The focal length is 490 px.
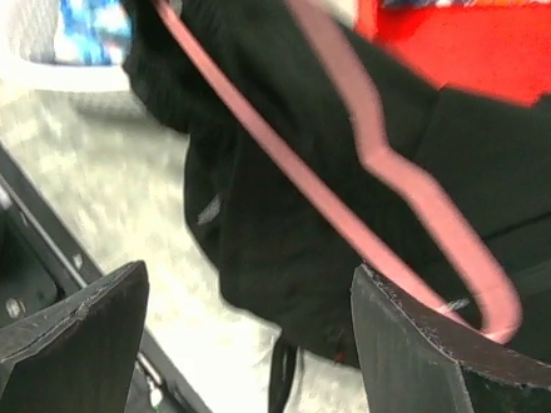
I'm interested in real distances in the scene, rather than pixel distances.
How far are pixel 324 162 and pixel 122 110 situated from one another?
0.744 ft

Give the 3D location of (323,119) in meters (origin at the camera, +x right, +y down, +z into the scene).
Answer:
(0.029, -0.052, 0.294)

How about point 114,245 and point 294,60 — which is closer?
point 294,60

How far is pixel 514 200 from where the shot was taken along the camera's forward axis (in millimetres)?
270

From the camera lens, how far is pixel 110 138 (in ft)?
1.492

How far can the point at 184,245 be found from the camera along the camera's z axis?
396 mm

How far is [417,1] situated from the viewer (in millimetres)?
431

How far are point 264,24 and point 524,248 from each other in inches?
7.62

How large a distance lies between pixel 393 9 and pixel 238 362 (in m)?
0.327

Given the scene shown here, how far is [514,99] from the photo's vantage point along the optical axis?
385 mm

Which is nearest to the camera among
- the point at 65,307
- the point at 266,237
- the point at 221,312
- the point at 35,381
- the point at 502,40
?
the point at 35,381

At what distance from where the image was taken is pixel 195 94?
32.1 cm

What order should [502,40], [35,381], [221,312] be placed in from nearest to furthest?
1. [35,381]
2. [221,312]
3. [502,40]

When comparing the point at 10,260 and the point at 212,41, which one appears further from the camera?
the point at 10,260

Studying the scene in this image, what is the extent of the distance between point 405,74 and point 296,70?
67mm

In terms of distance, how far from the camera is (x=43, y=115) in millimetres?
483

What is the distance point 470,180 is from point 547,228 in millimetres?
47

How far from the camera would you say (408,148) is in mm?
295

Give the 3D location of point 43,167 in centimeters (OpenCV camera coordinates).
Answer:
(-21.9, -3.7, 45.8)

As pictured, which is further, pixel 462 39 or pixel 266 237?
pixel 462 39

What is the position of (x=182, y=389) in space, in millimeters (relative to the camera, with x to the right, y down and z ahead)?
(-68, 133, 351)

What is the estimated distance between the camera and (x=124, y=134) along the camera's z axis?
45.3cm

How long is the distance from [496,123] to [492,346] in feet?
0.708
